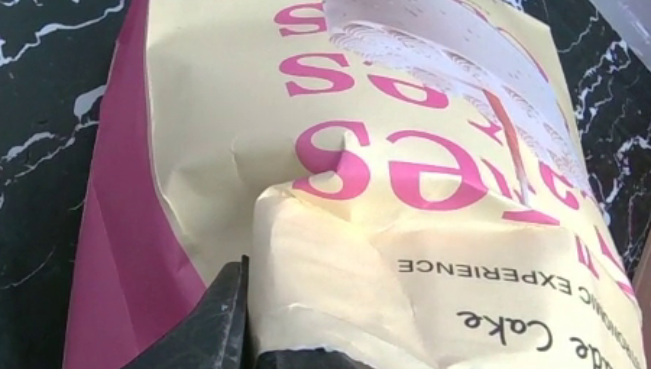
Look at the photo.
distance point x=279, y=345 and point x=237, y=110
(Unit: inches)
It's about 3.2 inches.
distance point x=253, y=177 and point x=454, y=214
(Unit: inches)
It's about 1.9 inches.
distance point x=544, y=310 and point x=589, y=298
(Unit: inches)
It's about 0.5 inches.
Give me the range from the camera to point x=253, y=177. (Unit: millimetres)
Somewhere near 153 millimetres.
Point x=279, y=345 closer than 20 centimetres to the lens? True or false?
True
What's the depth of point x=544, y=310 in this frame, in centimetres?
Estimated at 13.1 centimetres.
